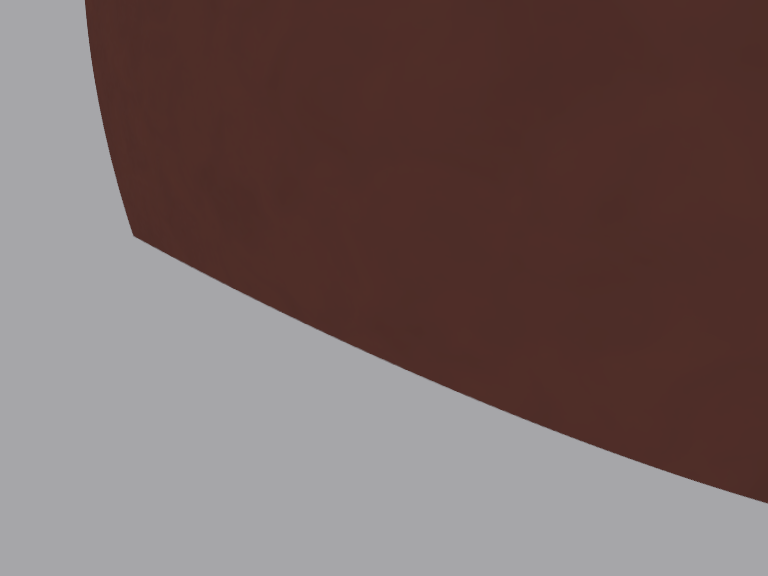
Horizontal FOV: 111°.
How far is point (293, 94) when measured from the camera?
1088 millimetres

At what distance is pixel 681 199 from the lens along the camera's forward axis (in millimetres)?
619

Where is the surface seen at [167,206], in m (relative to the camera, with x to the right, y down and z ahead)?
(-1.244, -0.468, 2.017)

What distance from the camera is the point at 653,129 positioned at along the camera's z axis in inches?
23.41

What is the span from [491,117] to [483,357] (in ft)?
2.223

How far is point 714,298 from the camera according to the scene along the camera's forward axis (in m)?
0.648

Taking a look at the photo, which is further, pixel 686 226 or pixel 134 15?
pixel 134 15

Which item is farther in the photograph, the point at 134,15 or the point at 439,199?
the point at 134,15

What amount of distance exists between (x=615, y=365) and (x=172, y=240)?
7.690 feet

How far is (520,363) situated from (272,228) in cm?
101.0

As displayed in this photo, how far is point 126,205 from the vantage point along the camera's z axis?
8.284ft

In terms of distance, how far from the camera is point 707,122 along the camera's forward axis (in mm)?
518

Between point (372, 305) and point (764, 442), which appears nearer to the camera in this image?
point (764, 442)

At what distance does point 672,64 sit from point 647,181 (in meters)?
0.242

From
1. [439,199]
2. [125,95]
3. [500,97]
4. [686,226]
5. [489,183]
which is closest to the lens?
[686,226]

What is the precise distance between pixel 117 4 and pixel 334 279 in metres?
2.040

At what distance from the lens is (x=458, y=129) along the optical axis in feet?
2.797

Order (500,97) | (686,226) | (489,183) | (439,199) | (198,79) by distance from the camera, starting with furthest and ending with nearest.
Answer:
(198,79), (439,199), (489,183), (500,97), (686,226)

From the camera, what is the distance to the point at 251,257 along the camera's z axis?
1668 mm

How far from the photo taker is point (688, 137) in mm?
556

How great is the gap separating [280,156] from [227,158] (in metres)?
0.344

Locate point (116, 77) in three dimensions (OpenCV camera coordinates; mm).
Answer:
(-1625, -1279, 1789)

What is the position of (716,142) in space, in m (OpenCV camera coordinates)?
(0.622, -0.272, 0.523)
